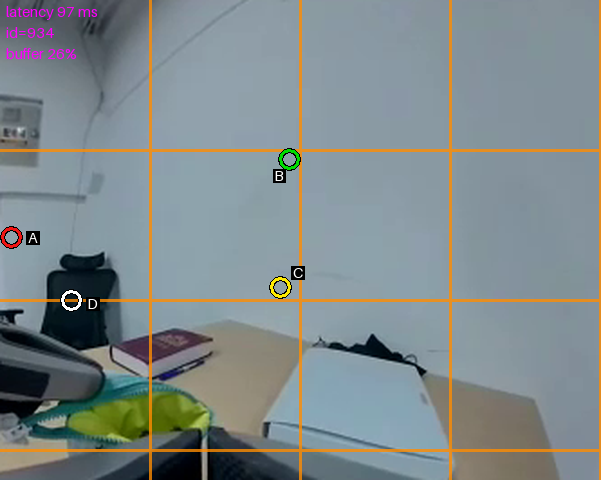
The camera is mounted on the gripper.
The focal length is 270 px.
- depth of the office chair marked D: 130.0 cm
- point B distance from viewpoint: 92.1 cm
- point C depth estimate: 91.8 cm
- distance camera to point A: 122.1 cm
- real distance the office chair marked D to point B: 158.4 cm
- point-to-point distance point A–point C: 193.1 cm
